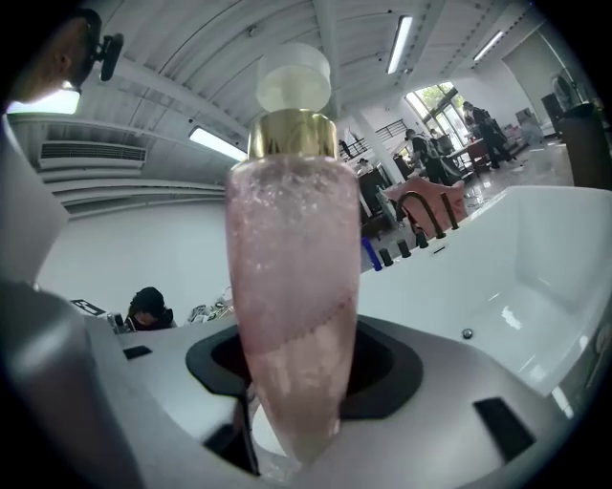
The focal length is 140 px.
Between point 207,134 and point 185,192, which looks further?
point 185,192

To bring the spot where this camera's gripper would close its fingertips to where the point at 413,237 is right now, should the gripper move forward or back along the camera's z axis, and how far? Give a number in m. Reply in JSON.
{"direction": "forward", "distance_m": 1.816}

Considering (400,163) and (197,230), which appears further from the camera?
(400,163)

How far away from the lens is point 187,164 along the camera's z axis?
191.9cm

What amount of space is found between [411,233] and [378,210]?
125.3cm

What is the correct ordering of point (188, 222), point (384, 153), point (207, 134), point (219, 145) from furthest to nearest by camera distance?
point (384, 153) → point (188, 222) → point (219, 145) → point (207, 134)

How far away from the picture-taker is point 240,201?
0.202ft

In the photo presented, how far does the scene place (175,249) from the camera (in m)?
1.87

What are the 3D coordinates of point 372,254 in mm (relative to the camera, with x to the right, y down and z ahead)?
(329, 64, 671)

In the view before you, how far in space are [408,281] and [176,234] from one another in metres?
3.05

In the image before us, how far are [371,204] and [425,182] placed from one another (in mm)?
2331

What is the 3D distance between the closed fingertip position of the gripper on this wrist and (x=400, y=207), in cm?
64.0

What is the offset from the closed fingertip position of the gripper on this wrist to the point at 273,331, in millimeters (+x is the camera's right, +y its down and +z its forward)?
(-8, -12, -49)

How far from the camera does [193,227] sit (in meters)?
2.34

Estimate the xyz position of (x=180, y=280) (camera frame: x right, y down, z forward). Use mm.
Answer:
(-1916, 594, 1749)

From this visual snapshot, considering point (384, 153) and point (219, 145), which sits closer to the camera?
point (219, 145)

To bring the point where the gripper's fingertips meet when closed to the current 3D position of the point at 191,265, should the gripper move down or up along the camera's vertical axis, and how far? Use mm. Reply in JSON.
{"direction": "down", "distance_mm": 341}

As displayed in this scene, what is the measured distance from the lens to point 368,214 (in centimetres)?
331.9

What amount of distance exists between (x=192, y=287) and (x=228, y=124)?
98.94 inches

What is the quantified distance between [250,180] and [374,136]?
380.2 centimetres

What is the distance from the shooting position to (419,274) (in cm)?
58.3

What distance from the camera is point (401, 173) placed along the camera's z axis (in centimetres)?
274.0

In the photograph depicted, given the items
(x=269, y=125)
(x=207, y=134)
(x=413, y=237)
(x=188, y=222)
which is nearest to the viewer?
(x=269, y=125)

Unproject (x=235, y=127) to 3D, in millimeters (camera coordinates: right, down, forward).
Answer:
(-1064, -1736, 1719)

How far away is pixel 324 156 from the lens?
0.06 m

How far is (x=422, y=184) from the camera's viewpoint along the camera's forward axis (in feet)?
3.29

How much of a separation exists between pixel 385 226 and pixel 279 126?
11.579ft
